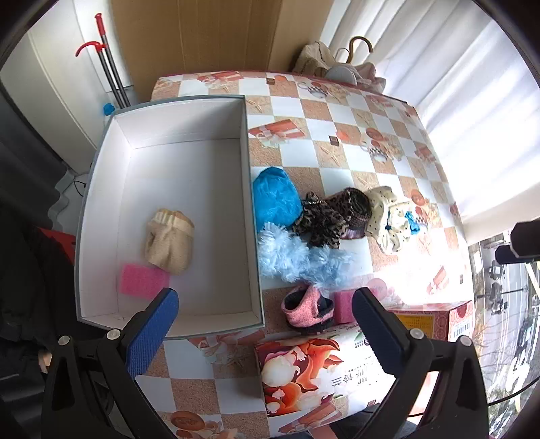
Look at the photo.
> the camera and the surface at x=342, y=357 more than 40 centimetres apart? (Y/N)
N
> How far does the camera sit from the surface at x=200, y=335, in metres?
0.160 metres
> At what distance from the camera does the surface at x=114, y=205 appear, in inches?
9.8 inches
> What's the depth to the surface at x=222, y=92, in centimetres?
36.1 centimetres
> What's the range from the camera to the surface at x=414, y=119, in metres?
0.464 metres
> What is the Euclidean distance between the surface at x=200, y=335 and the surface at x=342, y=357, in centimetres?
16.3 centimetres
